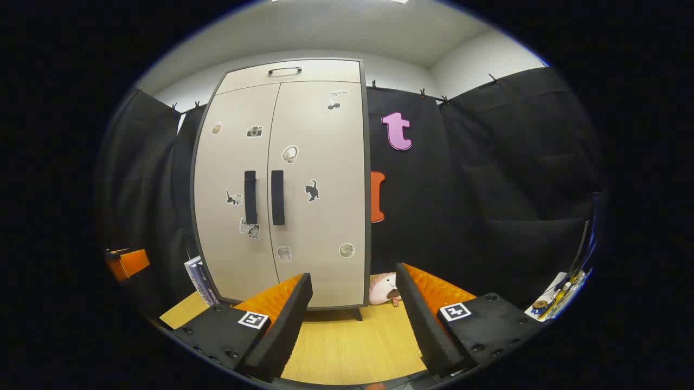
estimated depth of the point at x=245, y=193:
39 centimetres.
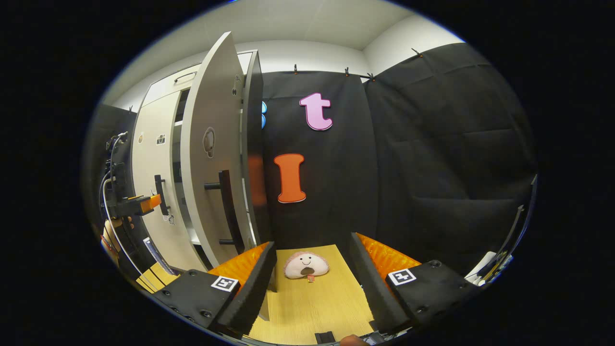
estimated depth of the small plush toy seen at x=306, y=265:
25 centimetres.
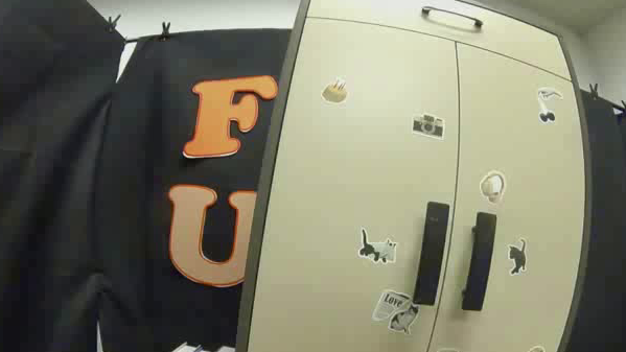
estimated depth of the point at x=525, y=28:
52 centimetres.
